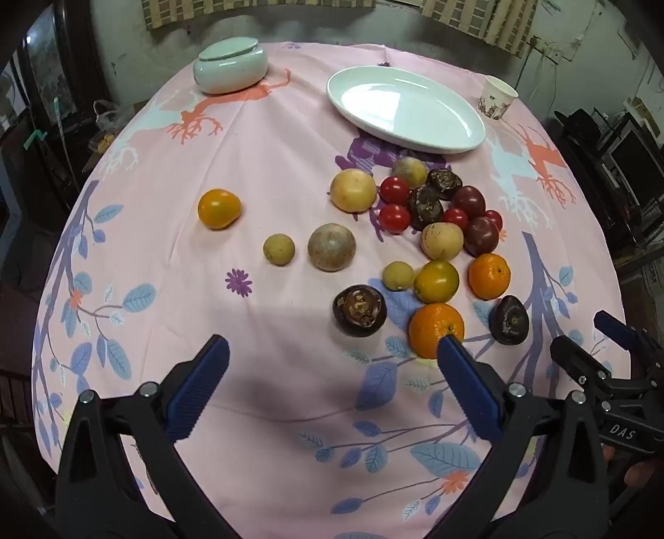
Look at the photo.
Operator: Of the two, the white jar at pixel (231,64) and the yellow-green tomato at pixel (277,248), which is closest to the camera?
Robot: the yellow-green tomato
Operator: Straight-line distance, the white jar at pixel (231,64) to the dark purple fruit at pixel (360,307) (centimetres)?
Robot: 41.5 centimetres
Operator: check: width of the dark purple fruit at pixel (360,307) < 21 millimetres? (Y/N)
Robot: N
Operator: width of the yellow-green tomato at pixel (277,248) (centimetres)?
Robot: 2.7 centimetres
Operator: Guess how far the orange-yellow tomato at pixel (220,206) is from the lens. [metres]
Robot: 0.215 metres
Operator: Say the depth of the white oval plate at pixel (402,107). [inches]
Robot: 13.6 inches
